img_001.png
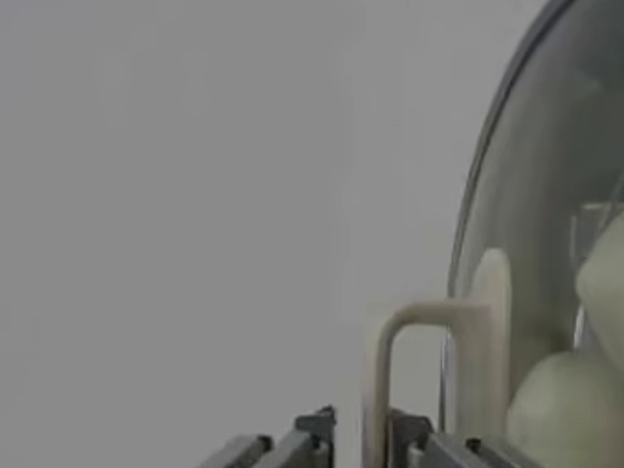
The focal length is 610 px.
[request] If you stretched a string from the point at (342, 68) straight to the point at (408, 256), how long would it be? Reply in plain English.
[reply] It comes to 163 millimeters.
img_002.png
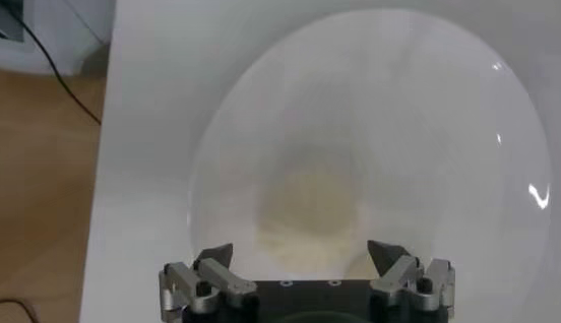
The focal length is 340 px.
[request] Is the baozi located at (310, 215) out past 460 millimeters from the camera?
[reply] no
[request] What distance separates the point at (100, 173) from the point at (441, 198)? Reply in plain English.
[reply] About 281 millimeters, straight-line.
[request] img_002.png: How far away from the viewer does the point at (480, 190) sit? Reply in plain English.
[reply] It's 297 millimeters away.
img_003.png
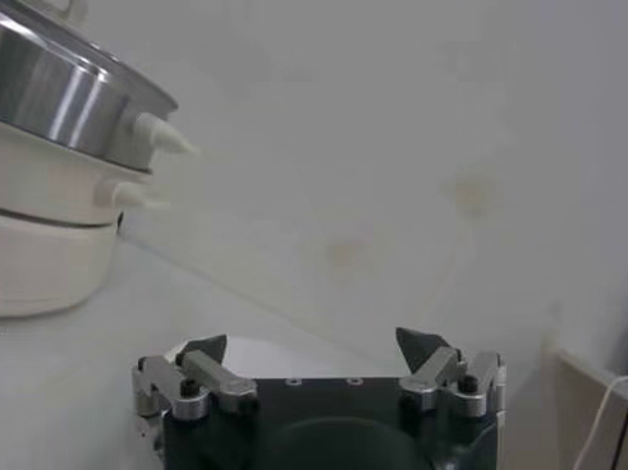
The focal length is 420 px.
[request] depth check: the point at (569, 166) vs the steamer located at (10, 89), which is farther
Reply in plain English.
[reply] The point at (569, 166) lies farther out.
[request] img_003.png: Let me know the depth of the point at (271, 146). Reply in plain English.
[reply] That's 687 millimeters.
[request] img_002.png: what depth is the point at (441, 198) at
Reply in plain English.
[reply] About 293 millimeters from the camera.
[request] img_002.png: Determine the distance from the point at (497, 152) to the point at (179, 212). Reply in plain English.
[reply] 276 millimeters or so.
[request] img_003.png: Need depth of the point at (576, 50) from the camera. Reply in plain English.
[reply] Depth: 680 millimeters.
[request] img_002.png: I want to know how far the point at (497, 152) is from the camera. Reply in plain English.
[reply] Roughly 291 millimeters from the viewpoint.
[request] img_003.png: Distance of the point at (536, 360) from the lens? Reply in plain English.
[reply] I'd estimate 731 millimeters.
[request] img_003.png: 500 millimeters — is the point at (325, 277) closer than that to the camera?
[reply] no
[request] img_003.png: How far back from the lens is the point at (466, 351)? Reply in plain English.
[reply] Its depth is about 727 millimeters.
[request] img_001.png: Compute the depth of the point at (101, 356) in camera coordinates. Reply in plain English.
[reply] That's 494 millimeters.
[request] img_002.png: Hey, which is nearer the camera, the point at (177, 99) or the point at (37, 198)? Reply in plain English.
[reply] Going with the point at (177, 99).
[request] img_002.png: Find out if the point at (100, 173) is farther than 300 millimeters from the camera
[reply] no
